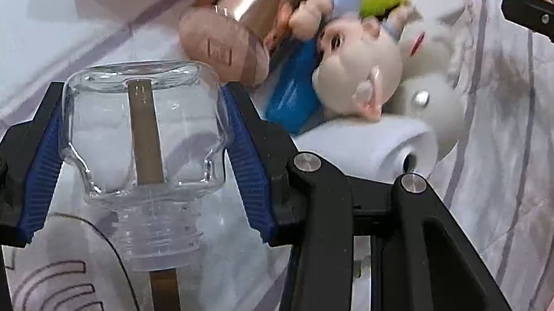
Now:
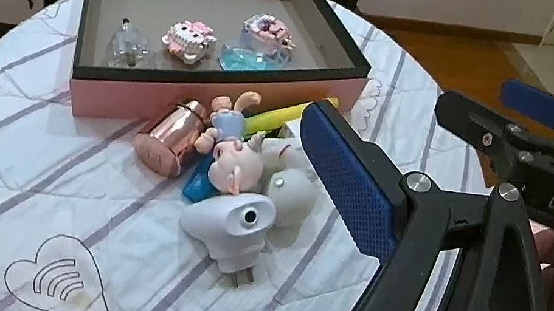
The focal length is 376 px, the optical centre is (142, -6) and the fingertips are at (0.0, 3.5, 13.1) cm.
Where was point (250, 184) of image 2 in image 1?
[384, 102]
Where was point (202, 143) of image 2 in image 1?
[303, 22]
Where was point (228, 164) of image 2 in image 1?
[360, 63]
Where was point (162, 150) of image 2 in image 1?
[233, 36]
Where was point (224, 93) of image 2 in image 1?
out of view
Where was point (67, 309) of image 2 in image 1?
out of view
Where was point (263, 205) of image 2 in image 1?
[424, 141]
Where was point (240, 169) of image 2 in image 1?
[380, 72]
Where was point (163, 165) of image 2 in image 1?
[231, 65]
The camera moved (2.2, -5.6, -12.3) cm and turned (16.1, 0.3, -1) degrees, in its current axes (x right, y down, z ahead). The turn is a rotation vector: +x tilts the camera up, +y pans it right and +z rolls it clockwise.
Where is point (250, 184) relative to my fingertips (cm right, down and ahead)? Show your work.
Same point in image 1: (384, 102)
Lens distortion: too large to triangulate
Depth by eye ≈ 22.8 cm
Right of the camera ≈ 7.4 cm
Down from the camera ≈ 13.1 cm
Offset = (right, down, depth) − fingertips = (7.4, 13.1, 22.8) − (0.0, 3.5, 13.1) = (7.4, 9.6, 9.7) cm
Between the fingers? no
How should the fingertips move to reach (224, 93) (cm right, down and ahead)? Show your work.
Same point in image 1: out of view, so can't triangulate
Depth by eye ≈ 30.5 cm
Right of the camera ≈ 6.9 cm
Down from the camera ≈ 8.3 cm
Offset = (right, down, depth) − fingertips = (6.9, 8.3, 30.5) − (0.0, 3.5, 13.1) = (6.9, 4.8, 17.4) cm
Between the fingers? no
